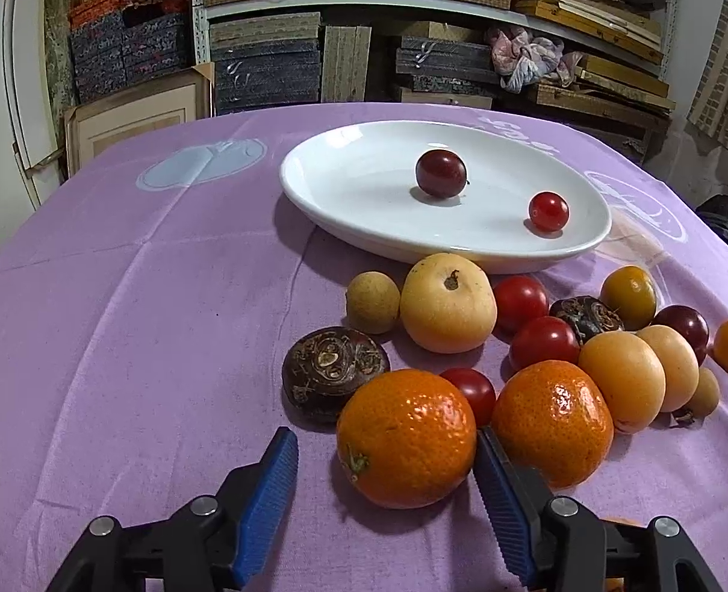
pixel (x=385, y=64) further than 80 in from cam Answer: No
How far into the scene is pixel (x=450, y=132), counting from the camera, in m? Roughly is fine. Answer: Approx. 0.36 m
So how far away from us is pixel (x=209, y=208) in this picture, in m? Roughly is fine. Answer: Approx. 0.29 m
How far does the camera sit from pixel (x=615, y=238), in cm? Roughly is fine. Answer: Approx. 26 cm
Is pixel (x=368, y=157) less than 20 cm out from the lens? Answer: No
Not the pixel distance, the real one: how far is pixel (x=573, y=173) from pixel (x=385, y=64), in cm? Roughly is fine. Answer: Approx. 126 cm
